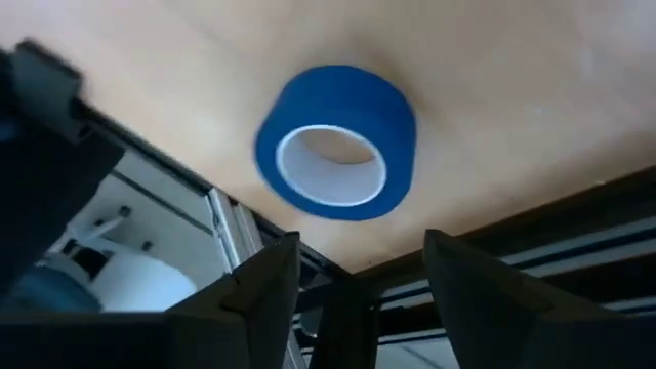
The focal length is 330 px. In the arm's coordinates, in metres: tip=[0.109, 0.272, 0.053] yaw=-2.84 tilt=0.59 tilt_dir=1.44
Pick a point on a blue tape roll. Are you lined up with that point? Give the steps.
Blue tape roll: at (336, 144)
Going straight down, the gripper lands at: (376, 180)
Offset right in the image ≈ -0.021 m
Offset up in the image ≈ -0.007 m (measured parallel to the ground, though from here the point appears above the landing spot)
Image right, in the arm's axes = (cos(yaw), sin(yaw)) = (cos(-2.84), sin(-2.84)) = (-0.955, -0.297)
Image up, in the arm's axes = (-sin(yaw), cos(yaw)) = (0.297, -0.955)
Move = offset right × image right + offset up × image up = -0.021 × (-0.955, -0.297) + (-0.007) × (0.297, -0.955) = (0.018, 0.013) m
Target = tip + move = (0.109, 0.272) + (0.018, 0.013) = (0.127, 0.285) m
Distance to move = √(0.018² + 0.013²) = 0.022 m
Lined up (within 0.02 m)? 0.022 ≥ 0.02, so no
